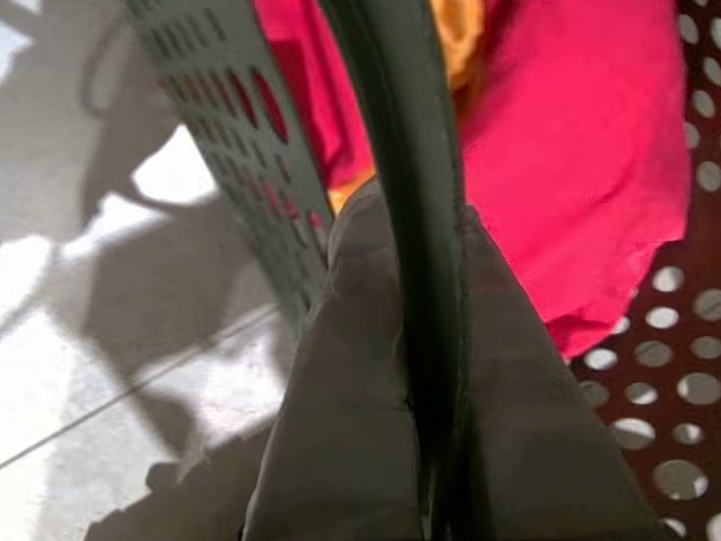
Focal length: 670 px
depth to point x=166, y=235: 48 cm.
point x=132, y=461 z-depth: 51 cm.
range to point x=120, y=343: 49 cm.
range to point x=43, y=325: 46 cm.
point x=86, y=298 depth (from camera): 47 cm.
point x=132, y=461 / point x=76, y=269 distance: 16 cm.
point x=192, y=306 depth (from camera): 50 cm.
